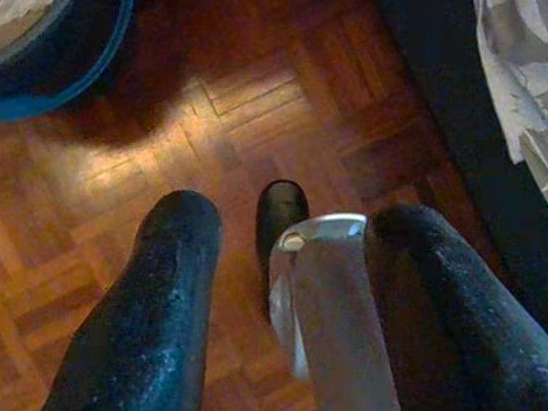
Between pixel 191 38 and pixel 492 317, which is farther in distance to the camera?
pixel 191 38

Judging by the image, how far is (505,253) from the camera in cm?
64.8

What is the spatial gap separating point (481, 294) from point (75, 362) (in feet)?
0.182

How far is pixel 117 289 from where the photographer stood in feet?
0.219

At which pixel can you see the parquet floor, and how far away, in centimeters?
(24, 253), 63.2 centimeters

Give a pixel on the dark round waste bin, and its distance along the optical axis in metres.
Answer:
[57,45], 0.393 metres

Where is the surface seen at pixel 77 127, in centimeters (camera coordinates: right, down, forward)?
(-26.5, -10.6, 62.7)

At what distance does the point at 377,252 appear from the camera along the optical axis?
0.319 feet

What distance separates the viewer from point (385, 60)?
642mm

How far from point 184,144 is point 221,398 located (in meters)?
0.353

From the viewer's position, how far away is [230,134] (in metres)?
0.638

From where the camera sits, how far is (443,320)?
6.8 centimetres

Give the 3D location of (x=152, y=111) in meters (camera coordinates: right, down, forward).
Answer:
(-0.164, -0.126, 0.631)

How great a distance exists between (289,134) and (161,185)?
0.616 feet

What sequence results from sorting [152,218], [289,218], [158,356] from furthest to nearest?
[289,218], [152,218], [158,356]

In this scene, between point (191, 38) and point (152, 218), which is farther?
point (191, 38)

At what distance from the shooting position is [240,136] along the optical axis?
25.16 inches

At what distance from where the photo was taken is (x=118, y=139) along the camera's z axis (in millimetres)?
631

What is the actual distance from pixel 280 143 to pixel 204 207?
55.6 cm
